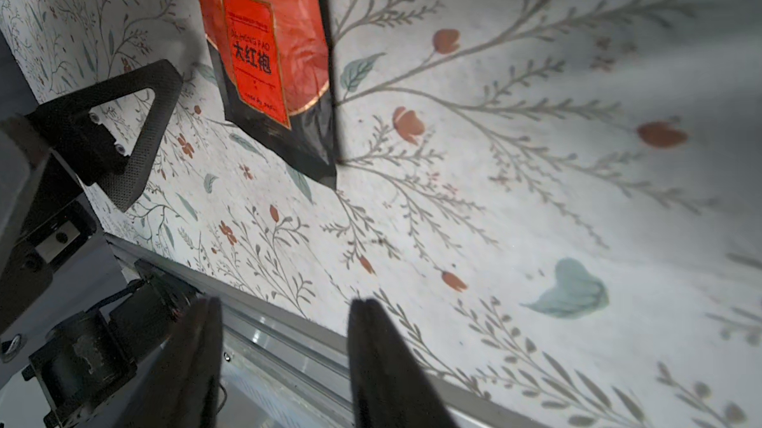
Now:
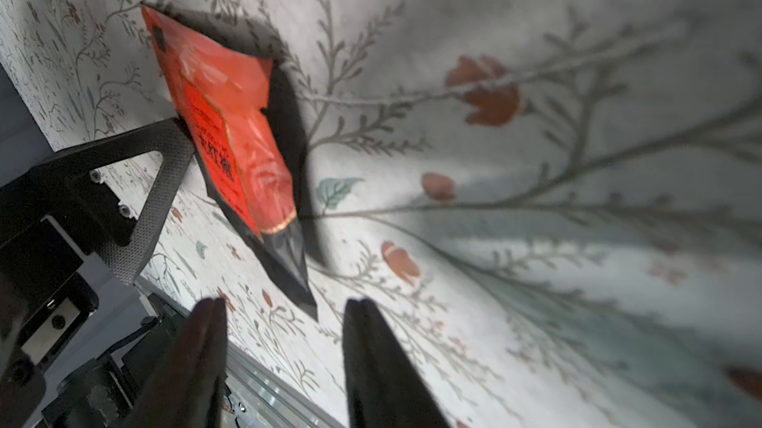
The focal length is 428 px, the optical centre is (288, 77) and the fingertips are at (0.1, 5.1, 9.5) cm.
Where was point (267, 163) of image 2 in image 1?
[308, 44]
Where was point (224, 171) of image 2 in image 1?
[260, 68]
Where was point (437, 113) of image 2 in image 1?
out of view
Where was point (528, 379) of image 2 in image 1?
[504, 199]
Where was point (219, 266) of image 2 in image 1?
[227, 195]
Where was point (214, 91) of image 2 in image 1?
out of view
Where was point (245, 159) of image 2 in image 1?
[287, 44]
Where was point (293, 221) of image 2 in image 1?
[323, 97]
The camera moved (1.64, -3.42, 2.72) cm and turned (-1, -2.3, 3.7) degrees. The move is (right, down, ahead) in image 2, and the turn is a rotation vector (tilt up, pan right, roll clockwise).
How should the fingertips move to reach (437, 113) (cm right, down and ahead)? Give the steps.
Match in image 1: out of view, so can't triangulate
Depth by eye ≈ 7.7 cm
Right of the camera = (x - centre x) * depth / focal length = (437 - 288) * 7.7 / 428 = 2.7 cm
Down from the camera = (y - centre y) * depth / focal length = (113 - 77) * 7.7 / 428 = 0.6 cm
Offset = (right, down, depth) - fingertips = (2.7, 0.6, 7.7) - (0.1, 5.1, 9.5) = (2.6, -4.5, -1.8) cm
Would closing now pinch that exact spot? no
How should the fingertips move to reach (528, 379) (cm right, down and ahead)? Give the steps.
Match in image 1: (504, 199)
Lens distortion: small
With the camera's turn undone = (504, 199) rotated by (1, 2.3, -3.7) degrees = (532, 179)
Shift in y = 179 - 379 = -200 px
Pixels from centre = 179 - 77 = 102 px
Depth = (focal length * move down - pixels from centre * move ahead) / shift = (428 * (-3.42) - 102 * 2.72) / (-200) = (-1463.76 - 277.44) / (-200) = -1741.2 / (-200) = 8.7 cm
Right of the camera ≈ 4.9 cm
Down from the camera ≈ 5.8 cm
Offset = (right, down, depth) - fingertips = (4.9, 5.8, 8.7) - (0.1, 5.1, 9.5) = (4.8, 0.7, -0.8) cm
Would closing now pinch that exact spot? maybe
